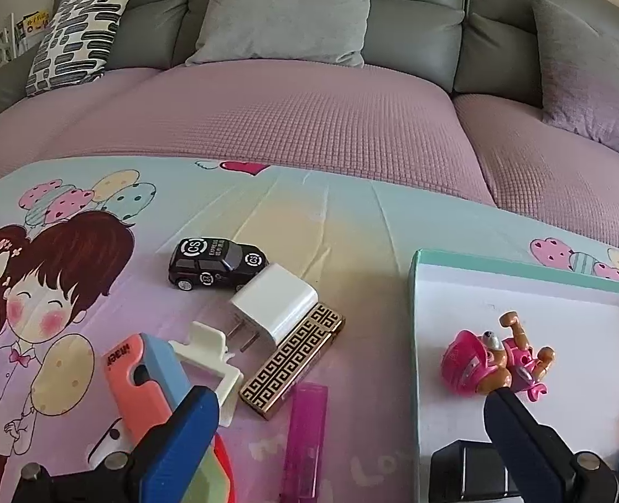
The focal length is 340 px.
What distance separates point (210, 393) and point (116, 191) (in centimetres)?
30.0

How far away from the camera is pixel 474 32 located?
2.257ft

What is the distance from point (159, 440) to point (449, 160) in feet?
1.455

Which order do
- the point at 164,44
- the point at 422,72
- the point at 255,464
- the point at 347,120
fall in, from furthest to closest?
the point at 164,44 → the point at 422,72 → the point at 347,120 → the point at 255,464

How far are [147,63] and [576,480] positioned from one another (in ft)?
3.835

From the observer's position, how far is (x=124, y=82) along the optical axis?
729 millimetres

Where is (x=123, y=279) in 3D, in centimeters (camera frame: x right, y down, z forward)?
(-14.7, 1.7, 23.8)

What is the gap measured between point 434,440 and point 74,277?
29.5 centimetres

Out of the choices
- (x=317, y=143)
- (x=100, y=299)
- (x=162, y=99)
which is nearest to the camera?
(x=100, y=299)

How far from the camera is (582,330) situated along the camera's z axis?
207 millimetres

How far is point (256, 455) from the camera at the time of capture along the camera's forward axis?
0.528 ft

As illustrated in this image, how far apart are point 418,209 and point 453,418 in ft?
0.646

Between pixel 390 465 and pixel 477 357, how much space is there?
0.077 meters

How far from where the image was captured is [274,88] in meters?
0.535

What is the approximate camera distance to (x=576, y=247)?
28.6 cm

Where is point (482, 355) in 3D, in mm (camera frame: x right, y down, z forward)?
(91, 54, 157)

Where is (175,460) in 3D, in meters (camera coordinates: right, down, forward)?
(-0.039, 0.055, 0.075)

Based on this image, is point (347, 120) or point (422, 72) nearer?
point (347, 120)

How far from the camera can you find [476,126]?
583 millimetres

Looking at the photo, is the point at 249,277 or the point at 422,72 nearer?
the point at 249,277

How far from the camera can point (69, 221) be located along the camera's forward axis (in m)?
0.285

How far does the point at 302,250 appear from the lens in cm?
26.2

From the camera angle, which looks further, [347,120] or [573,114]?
[573,114]
